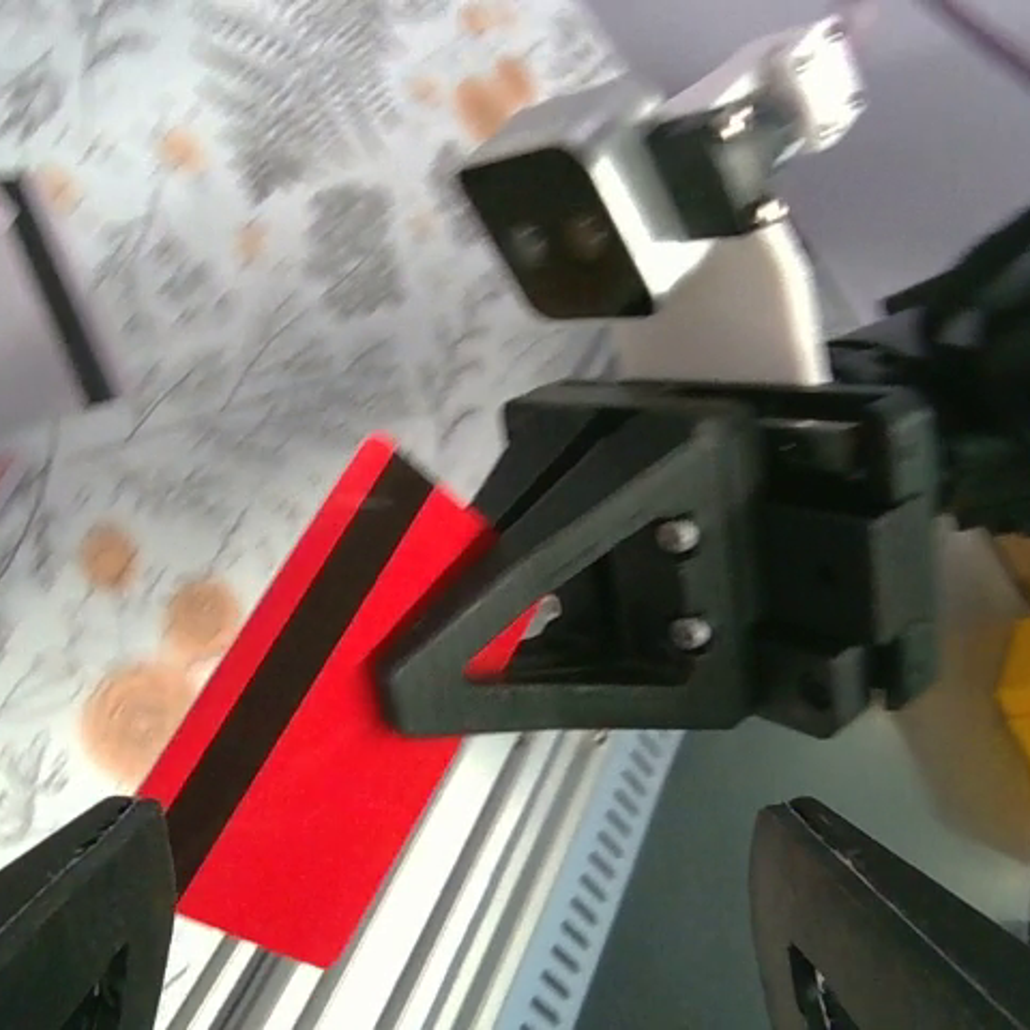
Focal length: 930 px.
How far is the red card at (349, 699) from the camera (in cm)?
16.2
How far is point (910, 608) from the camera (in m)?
0.179
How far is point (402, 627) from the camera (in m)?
0.170
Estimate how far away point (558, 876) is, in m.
0.394
